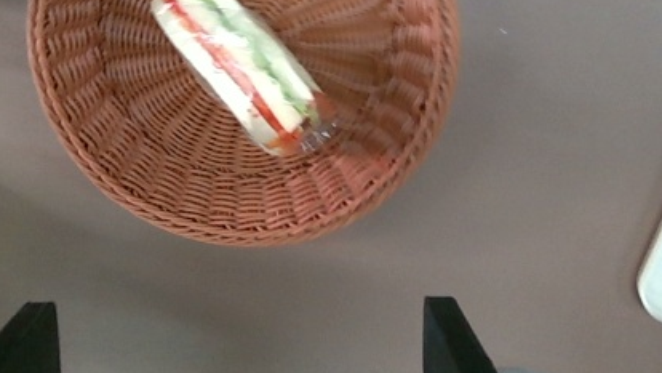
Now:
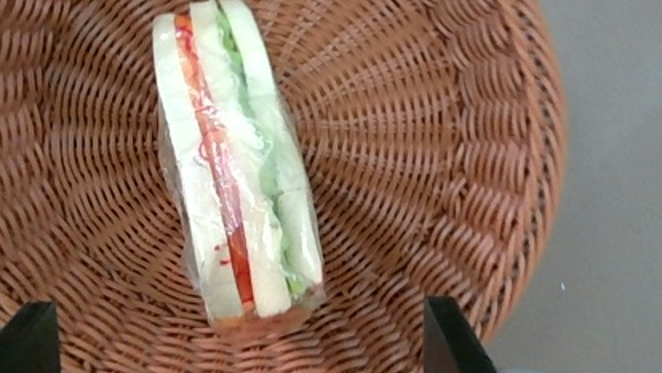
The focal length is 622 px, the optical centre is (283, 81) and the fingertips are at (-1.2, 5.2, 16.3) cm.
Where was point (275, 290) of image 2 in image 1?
[290, 115]
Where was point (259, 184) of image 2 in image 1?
[255, 65]
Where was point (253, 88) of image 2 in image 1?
[227, 14]
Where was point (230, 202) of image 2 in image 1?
[244, 83]
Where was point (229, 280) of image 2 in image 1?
[263, 123]
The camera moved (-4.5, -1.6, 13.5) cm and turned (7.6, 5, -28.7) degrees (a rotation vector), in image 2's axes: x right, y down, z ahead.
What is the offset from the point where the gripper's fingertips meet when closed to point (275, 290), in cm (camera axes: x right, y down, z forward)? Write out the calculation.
In image 1: (290, 115)
Lens distortion: small
Corrected for the turn = (290, 115) rotated by (-7.6, -5, 28.7) degrees = (199, 181)
Disparity in y = 181 - 290 = -109 px
Pixels from centre = 181 - 81 = 100 px
Depth = (focal length * move down - pixels from centre * move ahead) / disparity = (622 * (-1.6) - 100 * 13.5) / (-109) = (-995.2 - 1350) / (-109) = -2345.2 / (-109) = 21.5 cm
Right of the camera = (x - centre x) * depth / focal length = (275 - 283) * 21.5 / 622 = -0.3 cm
Down from the camera = (y - centre y) * depth / focal length = (290 - 81) * 21.5 / 622 = 7.2 cm
Offset = (right, down, depth) - fingertips = (-0.3, 7.2, 21.5) - (-1.2, 5.2, 16.3) = (0.9, 2.0, 5.2) cm
Between the fingers? no
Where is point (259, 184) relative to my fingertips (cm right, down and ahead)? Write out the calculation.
In image 1: (255, 65)
Lens distortion: small
Corrected for the turn = (255, 65) rotated by (-7.6, -5, 28.7) degrees = (193, 119)
Disparity in x = 193 - 259 = -66 px
Pixels from centre = 193 - 283 = -90 px
Depth = (focal length * move right - pixels from centre * move ahead) / disparity = (622 * (-4.5) - (-90) * 13.5) / (-66) = (-2799 - (-1215)) / (-66) = -1584 / (-66) = 24.0 cm
Right of the camera = (x - centre x) * depth / focal length = (259 - 283) * 24.0 / 622 = -0.9 cm
Down from the camera = (y - centre y) * depth / focal length = (184 - 81) * 24.0 / 622 = 4.0 cm
Offset = (right, down, depth) - fingertips = (-0.9, 4.0, 24.0) - (-1.2, 5.2, 16.3) = (0.3, -1.2, 7.7) cm
Between the fingers? no
